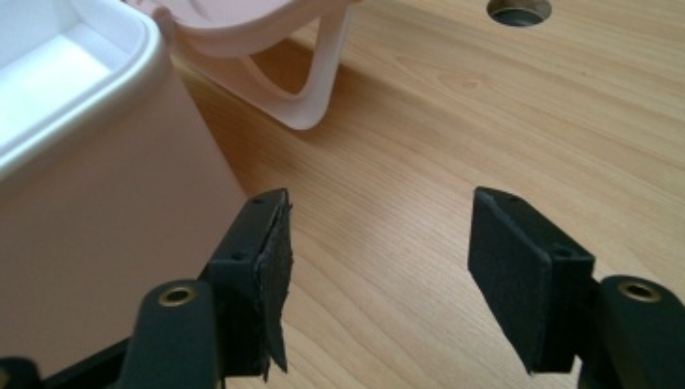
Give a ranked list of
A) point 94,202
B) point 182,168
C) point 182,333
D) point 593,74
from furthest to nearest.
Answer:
1. point 593,74
2. point 182,168
3. point 94,202
4. point 182,333

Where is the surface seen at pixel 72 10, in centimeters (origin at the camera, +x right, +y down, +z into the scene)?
(-13.2, -9.0, 19.8)

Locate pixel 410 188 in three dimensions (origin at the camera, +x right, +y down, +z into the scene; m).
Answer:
(0.041, -0.003, 0.246)

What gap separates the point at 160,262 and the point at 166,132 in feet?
0.217

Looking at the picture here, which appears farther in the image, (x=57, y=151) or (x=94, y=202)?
(x=94, y=202)

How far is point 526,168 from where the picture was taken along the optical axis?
0.792 feet

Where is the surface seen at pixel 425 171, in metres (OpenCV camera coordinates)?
(0.051, -0.014, 0.251)

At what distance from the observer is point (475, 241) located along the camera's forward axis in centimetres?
10.4

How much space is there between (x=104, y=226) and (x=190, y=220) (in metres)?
0.040

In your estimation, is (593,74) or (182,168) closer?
(182,168)

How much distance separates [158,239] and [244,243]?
0.122 m

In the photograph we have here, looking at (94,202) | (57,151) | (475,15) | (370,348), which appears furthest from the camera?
(475,15)

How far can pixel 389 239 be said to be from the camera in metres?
0.229

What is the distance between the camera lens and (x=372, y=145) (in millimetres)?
269

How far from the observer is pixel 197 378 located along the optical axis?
0.051m

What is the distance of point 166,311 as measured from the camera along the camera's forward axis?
0.063m

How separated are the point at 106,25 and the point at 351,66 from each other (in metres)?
0.179

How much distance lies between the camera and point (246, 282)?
0.233 feet

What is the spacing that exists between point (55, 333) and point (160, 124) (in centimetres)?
9.6

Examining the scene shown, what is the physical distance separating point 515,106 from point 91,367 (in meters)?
0.271

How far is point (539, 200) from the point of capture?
0.750 ft

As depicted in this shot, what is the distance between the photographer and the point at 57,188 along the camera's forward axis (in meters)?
0.134

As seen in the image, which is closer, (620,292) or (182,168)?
(620,292)
